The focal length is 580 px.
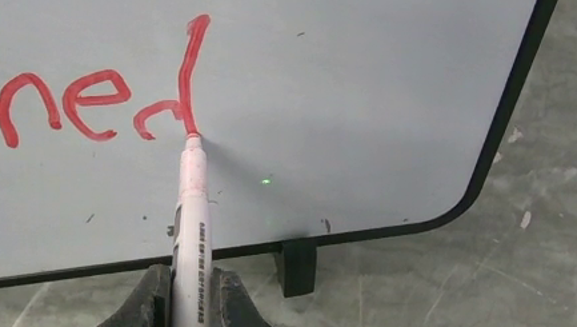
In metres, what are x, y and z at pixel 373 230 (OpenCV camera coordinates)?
(0.032, 0.026, 0.229)

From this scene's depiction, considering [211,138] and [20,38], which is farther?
[211,138]

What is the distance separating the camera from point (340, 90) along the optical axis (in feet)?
0.592

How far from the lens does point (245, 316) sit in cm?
10.7

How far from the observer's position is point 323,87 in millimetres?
178

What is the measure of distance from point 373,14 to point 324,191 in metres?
0.068

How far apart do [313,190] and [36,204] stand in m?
0.096

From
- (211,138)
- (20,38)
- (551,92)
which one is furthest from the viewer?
(551,92)

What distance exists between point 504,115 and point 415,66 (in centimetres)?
4.2

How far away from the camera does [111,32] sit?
152 mm

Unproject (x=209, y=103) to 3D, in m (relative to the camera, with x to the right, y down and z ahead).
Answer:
(-0.024, -0.018, 0.174)

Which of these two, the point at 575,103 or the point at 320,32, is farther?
the point at 575,103

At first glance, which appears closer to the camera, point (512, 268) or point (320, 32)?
point (320, 32)

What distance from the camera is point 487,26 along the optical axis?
0.176m

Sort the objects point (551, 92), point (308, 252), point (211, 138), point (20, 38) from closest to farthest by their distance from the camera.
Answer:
point (20, 38) < point (211, 138) < point (308, 252) < point (551, 92)

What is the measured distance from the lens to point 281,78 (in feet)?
0.568

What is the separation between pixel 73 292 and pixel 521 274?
0.662 ft

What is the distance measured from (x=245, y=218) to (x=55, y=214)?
0.067m

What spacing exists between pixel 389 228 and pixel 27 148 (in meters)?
0.137

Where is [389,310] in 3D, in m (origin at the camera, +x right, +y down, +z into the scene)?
(0.044, 0.066, 0.260)

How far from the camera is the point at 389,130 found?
0.196 metres

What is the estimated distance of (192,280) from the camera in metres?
0.133

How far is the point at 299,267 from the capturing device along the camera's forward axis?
0.745 ft
